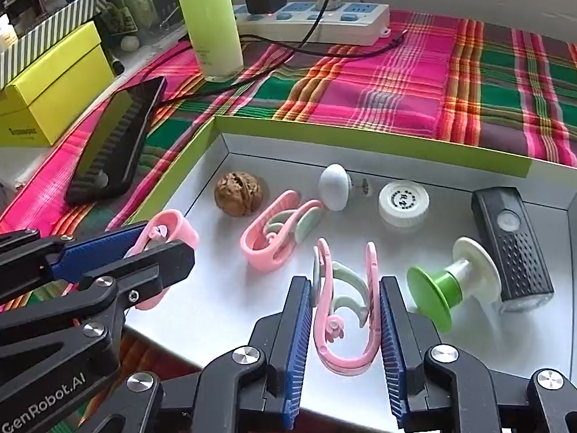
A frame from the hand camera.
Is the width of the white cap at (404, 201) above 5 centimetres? No
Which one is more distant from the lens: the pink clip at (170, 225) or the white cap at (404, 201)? The white cap, by depth.
